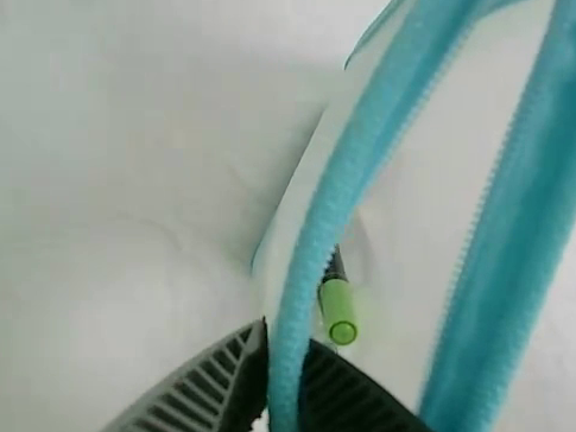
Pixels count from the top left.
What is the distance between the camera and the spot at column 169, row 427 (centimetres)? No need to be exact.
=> 9
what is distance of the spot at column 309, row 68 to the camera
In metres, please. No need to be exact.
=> 0.31
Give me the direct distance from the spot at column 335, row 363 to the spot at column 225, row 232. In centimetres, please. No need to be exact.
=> 20
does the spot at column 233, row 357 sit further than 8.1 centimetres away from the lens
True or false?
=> True.
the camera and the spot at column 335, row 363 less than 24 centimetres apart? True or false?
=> True.
